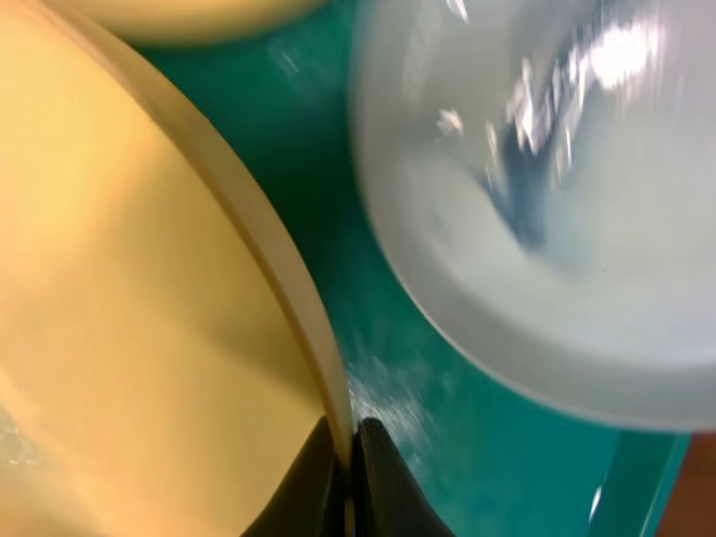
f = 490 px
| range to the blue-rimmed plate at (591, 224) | 17 cm. |
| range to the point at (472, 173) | 17 cm. |
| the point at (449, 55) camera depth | 15 cm. |
